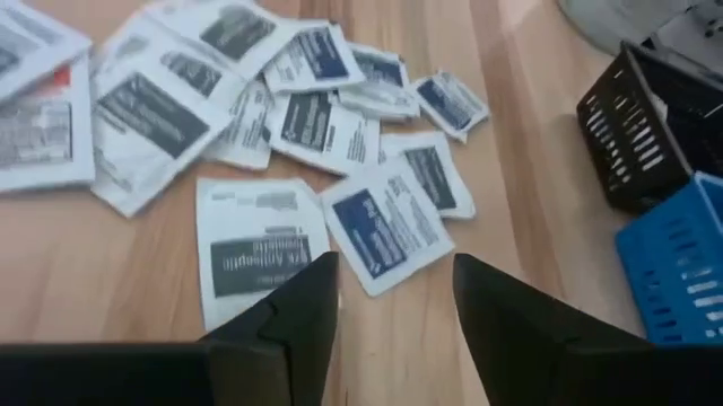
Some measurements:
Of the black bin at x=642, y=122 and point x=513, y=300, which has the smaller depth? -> point x=513, y=300
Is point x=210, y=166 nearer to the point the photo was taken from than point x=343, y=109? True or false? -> true
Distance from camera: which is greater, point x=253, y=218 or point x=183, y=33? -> The more distant is point x=183, y=33.
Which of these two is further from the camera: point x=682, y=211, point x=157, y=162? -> It's point x=682, y=211.
